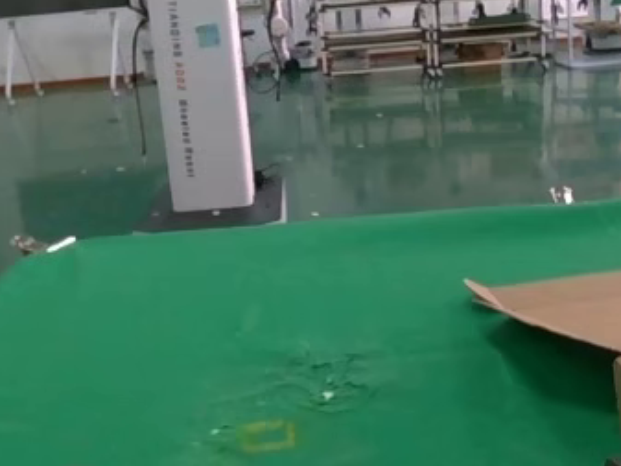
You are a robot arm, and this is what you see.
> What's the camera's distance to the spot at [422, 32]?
570.7 centimeters.
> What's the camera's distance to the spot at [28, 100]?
609.7 centimeters.
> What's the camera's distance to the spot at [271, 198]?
312.2 centimeters.
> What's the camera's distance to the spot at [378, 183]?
352.3 centimeters.
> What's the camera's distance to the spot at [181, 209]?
301.6 centimeters.
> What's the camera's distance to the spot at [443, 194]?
330.1 centimeters.
